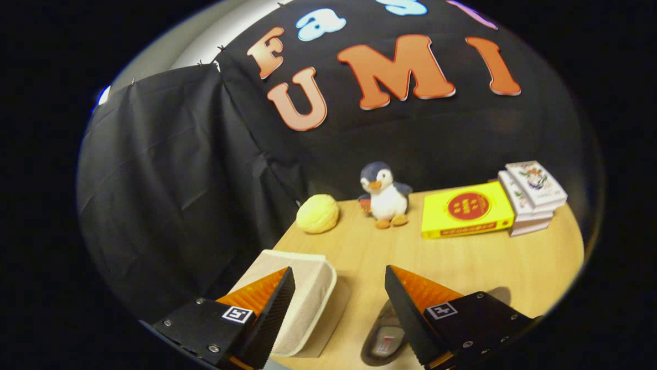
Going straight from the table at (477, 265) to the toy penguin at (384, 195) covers 0.364 m.
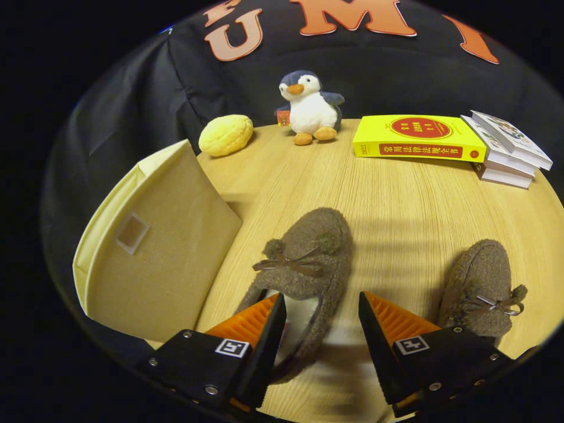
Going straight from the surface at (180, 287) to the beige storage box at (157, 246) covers 0.065 m.
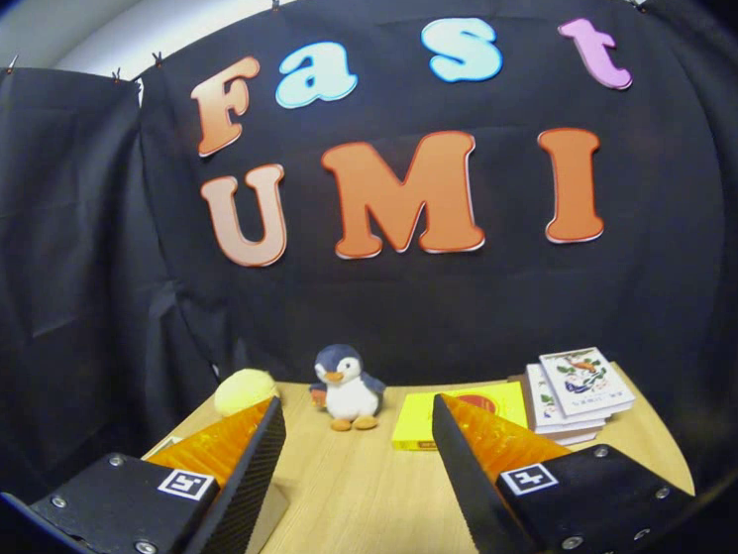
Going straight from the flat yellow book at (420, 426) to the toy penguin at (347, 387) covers 0.183 m.
